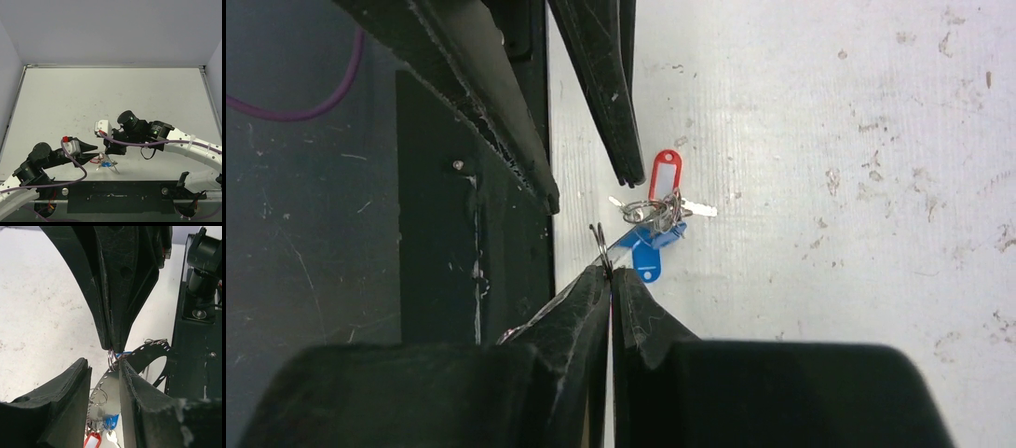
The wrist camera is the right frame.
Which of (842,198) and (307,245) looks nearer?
(842,198)

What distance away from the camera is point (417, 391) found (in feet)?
0.103

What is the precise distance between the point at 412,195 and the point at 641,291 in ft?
0.999

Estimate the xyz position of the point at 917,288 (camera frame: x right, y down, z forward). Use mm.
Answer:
(231, 51, 308)

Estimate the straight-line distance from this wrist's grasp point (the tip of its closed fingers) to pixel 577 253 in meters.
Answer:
0.189

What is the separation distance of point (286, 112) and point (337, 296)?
176 mm

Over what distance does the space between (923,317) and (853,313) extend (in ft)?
0.172

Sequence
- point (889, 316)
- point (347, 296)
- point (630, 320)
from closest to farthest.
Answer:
point (630, 320), point (889, 316), point (347, 296)

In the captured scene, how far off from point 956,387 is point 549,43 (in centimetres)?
42.3

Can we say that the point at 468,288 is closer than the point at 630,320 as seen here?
No

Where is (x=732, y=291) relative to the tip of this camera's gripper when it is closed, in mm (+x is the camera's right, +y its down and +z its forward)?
(94, 36, 173)

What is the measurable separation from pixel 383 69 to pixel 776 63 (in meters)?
0.340

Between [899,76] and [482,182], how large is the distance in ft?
1.143

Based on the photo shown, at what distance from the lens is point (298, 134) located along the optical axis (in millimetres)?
364

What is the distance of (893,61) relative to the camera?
1.036 ft

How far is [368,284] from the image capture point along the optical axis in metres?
0.352

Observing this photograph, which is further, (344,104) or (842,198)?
(344,104)

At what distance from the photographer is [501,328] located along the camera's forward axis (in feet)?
1.110

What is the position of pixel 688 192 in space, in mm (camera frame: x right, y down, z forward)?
(58, -25, 328)

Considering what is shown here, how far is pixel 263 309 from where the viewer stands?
0.361 metres

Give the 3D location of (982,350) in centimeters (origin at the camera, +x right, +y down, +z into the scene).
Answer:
(27.6, 9.6, 30.2)

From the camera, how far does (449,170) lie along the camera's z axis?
1.139 feet

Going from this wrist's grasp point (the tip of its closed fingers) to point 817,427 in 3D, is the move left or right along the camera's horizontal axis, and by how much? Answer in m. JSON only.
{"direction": "right", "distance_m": 0.018}

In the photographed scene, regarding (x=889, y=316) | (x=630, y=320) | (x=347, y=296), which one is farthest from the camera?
(x=347, y=296)

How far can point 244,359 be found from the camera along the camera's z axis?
14.22 inches

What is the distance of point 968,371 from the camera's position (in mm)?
303

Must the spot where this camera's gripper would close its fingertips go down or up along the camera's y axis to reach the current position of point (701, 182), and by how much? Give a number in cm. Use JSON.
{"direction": "up", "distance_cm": 5.0}
